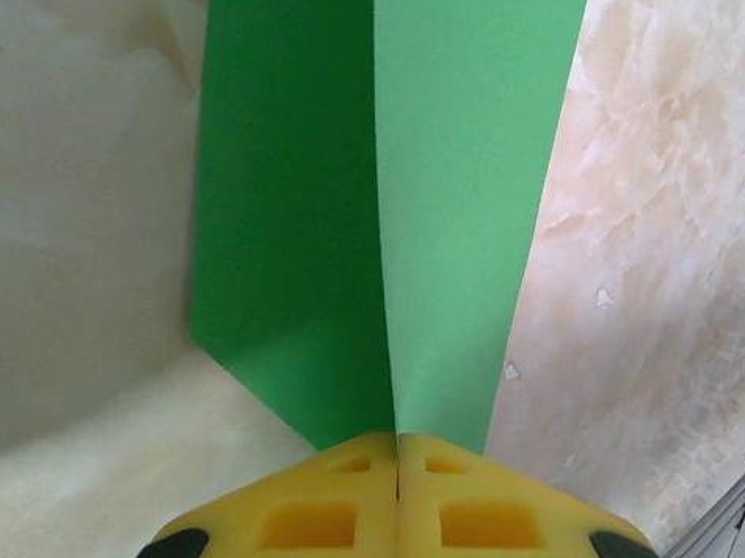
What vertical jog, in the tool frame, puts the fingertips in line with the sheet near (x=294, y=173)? Up by 4.5 cm.
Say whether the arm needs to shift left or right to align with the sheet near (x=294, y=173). Left.
